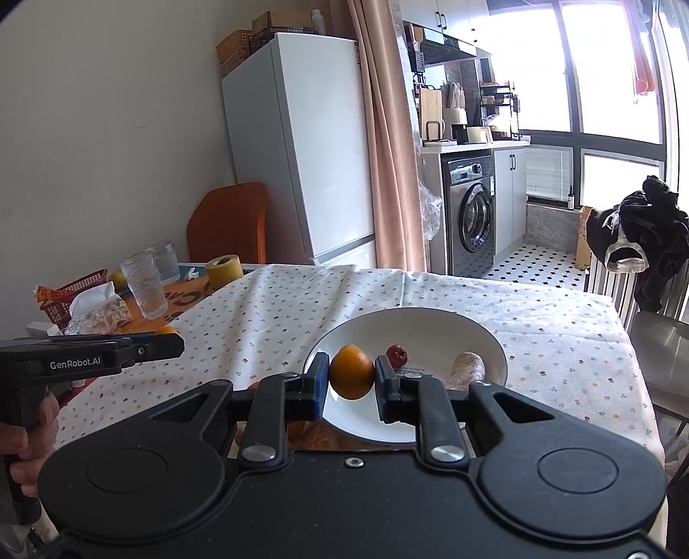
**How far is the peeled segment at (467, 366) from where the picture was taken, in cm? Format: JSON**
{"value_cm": 30.9}

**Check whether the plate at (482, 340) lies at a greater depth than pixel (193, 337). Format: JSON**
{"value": false}

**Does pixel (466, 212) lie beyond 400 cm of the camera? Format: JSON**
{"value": false}

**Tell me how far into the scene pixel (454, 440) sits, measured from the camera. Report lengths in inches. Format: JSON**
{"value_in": 2.4}

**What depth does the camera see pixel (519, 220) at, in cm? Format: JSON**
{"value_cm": 240.5}

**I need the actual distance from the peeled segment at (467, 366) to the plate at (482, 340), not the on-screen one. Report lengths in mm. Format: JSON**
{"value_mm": 42}

